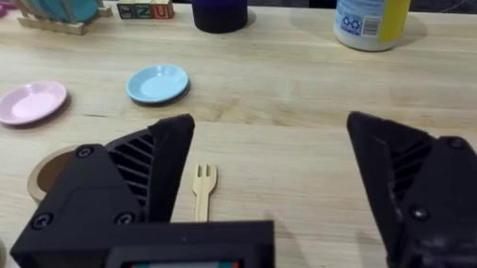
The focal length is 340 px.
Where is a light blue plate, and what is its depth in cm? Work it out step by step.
Location: (159, 81)
Endpoints: (126, 90), (187, 78)
Apparent span = √((187 − 126)² + (90 − 78)²) = 62 px
True span ≈ 7.7 cm
Depth = focal length × true span ÷ apparent span = 340 × 7.7 ÷ 62 = 42.2 cm
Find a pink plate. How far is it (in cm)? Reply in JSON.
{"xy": [35, 100], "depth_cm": 42.4}
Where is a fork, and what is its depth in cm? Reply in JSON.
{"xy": [204, 173], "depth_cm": 34.4}
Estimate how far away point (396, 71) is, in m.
0.488
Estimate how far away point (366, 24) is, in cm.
50.1
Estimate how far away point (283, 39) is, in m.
0.554
